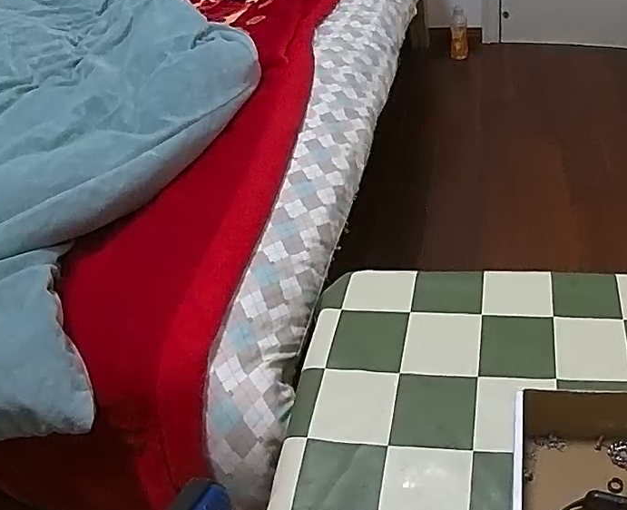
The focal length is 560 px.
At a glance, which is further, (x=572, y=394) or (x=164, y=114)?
(x=164, y=114)

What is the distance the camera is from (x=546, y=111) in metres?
1.717

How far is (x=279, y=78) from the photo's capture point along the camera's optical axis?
1003 millimetres

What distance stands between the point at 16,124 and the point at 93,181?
21.7 cm

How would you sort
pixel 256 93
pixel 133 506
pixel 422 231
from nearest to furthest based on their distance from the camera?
pixel 133 506 → pixel 256 93 → pixel 422 231

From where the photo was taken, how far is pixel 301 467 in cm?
47.4

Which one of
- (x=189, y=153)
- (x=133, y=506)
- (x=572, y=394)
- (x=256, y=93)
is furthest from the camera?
(x=256, y=93)

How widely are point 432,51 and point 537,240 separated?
1.300 m

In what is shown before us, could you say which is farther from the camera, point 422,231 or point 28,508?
point 422,231

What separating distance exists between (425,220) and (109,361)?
3.267ft

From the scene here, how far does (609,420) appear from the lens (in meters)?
0.399

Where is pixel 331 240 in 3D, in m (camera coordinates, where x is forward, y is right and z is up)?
(0.756, 0.024, 0.020)

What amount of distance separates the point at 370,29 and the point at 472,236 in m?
0.562

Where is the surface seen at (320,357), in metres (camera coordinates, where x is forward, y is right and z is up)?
(0.565, 0.006, -0.104)

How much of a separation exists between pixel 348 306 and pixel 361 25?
0.880 m

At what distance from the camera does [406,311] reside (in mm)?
584

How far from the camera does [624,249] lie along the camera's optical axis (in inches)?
46.42

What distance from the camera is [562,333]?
516mm

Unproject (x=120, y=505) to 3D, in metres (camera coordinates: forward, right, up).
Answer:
(0.636, -0.265, -0.303)

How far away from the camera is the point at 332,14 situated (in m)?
1.324

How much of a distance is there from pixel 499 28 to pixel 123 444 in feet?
7.339

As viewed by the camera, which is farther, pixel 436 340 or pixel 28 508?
pixel 28 508

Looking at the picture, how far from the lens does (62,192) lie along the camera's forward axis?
0.661 m
